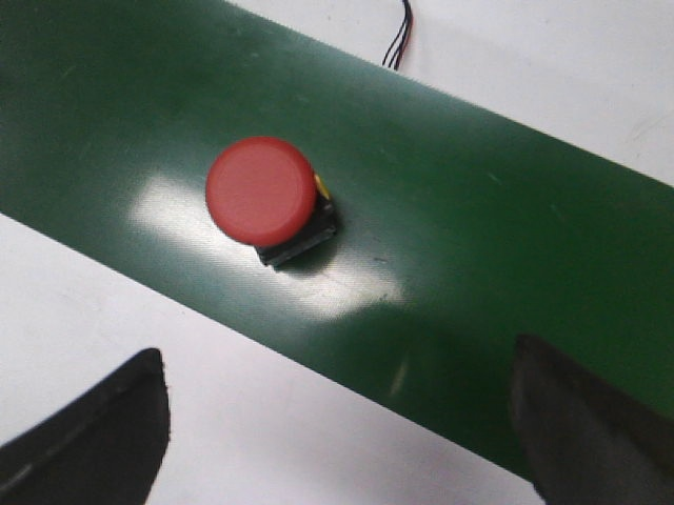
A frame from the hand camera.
[request] left or right of the gripper, the red button?
[reply] left
[request] Seen from my wrist camera, is the red button above or below my line, and how far (meters)?
[reply] 0.028 up
[request] Along the approach axis only, how far from the fingertips to the red button (meters)? Just the number.
[reply] 0.069
